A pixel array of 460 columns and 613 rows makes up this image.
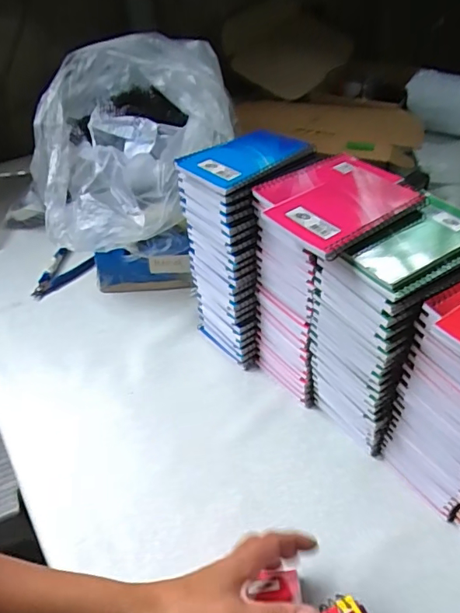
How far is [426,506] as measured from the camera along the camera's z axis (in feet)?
1.570

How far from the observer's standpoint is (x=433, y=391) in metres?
0.395

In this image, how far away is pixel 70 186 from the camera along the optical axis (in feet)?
2.402

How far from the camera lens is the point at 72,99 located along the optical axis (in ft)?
2.407

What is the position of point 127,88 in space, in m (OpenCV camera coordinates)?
(-0.166, -0.354, 0.777)

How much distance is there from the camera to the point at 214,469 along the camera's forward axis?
1.683ft

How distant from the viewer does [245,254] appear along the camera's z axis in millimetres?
520

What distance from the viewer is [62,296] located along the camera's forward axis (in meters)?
0.726

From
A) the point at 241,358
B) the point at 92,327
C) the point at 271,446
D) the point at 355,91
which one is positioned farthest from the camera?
the point at 355,91

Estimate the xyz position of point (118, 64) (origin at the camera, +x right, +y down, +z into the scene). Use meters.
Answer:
(-0.173, -0.376, 0.742)

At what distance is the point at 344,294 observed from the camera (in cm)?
41.8

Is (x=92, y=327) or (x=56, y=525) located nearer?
(x=56, y=525)

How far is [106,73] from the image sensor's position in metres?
0.774

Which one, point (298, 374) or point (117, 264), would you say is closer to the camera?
point (298, 374)

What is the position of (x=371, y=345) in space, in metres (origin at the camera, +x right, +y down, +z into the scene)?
(0.120, 0.033, 0.405)

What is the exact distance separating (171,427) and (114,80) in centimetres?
56.2

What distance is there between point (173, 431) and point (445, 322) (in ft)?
1.078

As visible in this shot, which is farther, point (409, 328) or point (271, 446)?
point (271, 446)

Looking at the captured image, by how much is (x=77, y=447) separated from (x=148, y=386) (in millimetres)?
109

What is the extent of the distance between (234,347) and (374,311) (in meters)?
0.250

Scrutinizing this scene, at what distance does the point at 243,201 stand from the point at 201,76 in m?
0.310

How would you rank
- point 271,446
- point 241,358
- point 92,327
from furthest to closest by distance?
point 92,327 > point 241,358 > point 271,446

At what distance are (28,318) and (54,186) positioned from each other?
196 mm
